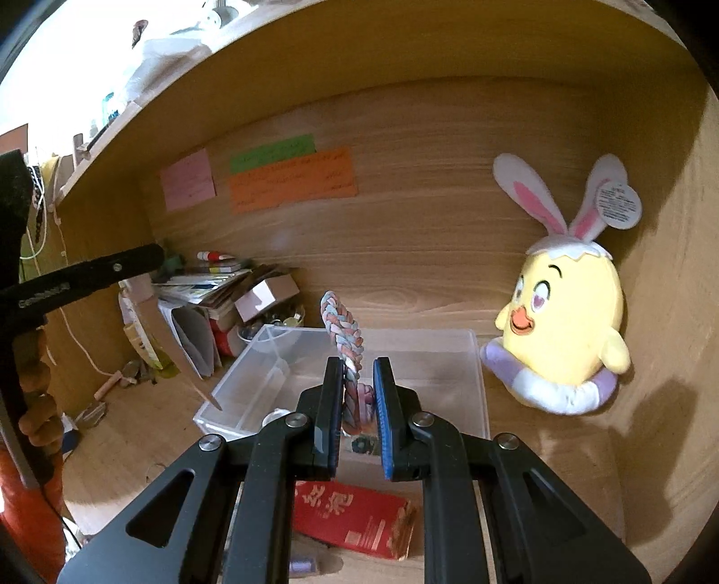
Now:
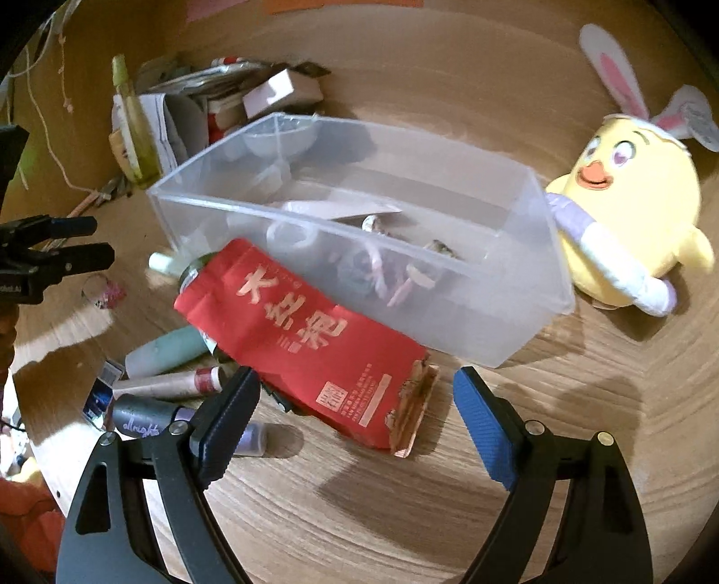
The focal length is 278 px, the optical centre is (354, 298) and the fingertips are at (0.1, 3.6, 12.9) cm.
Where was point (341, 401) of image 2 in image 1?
[358, 539]
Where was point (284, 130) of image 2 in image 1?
[276, 336]
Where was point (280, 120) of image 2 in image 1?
[272, 331]
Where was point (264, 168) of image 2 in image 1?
[269, 368]
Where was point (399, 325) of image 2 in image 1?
[385, 488]
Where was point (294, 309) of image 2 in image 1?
[320, 494]
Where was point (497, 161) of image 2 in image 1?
[444, 333]
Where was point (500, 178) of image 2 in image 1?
[449, 344]
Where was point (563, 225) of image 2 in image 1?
[498, 378]
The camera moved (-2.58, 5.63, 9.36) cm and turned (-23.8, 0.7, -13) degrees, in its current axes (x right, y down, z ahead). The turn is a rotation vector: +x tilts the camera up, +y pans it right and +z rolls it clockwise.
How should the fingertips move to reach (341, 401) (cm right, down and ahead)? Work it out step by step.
Same point in image 1: (358, 539)
Lens distortion: too large to triangulate
Depth by eye ≈ 11.4 cm
Right of the camera ≈ -0.6 cm
Down from the camera ≈ 4.4 cm
Offset = (right, down, depth) − fingertips = (-0.6, 4.4, 11.4) − (0.1, 3.6, 12.9) = (-0.7, 0.8, -1.5) cm
Between the fingers? yes
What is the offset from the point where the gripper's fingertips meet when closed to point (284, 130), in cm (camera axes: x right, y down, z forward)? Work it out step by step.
Same point in image 1: (276, 336)
Lens distortion: too large to triangulate
Depth by eye ≈ 24.0 cm
Right of the camera ≈ -7.2 cm
Down from the camera ≈ -17.3 cm
Offset = (right, down, depth) − fingertips = (-7.2, -17.3, 24.0) − (0.1, 3.6, 12.9) = (-7.3, -20.9, 11.1) cm
Between the fingers? no
